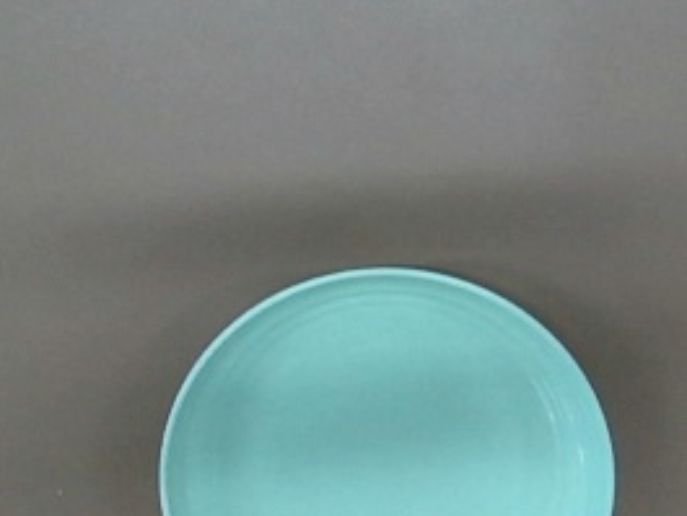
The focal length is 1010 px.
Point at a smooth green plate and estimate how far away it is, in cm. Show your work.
Pixel: (390, 449)
Endpoints: (162, 478), (613, 478)
Size in the image = 613 − 162 = 451 px
Real size ≈ 19.5 cm
Depth = focal length × real size / size in the image = 1010 × 19.5 / 451 = 43.7 cm
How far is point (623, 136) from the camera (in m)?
0.429
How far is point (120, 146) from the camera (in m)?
0.432
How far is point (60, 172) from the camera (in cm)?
43.5
